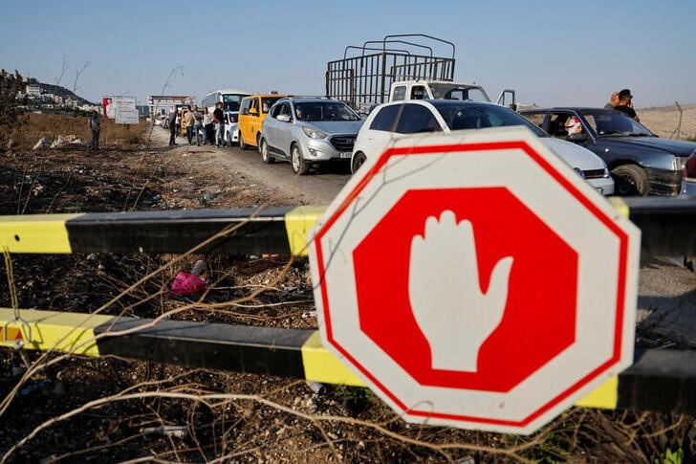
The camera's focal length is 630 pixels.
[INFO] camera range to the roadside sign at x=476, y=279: 1150 mm.
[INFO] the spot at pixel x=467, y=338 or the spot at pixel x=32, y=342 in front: The spot at pixel x=467, y=338.
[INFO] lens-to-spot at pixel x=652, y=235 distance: 1155 mm.
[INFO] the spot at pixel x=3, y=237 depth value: 1359 mm.
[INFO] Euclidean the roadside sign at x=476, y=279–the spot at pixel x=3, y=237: 1003 mm.
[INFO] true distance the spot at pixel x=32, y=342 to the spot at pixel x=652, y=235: 1268 mm.
